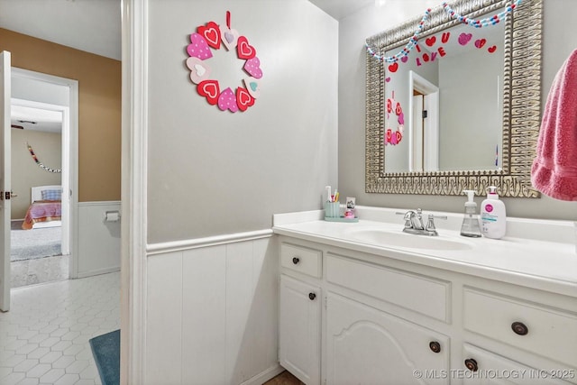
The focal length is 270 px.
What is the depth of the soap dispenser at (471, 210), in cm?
117.8
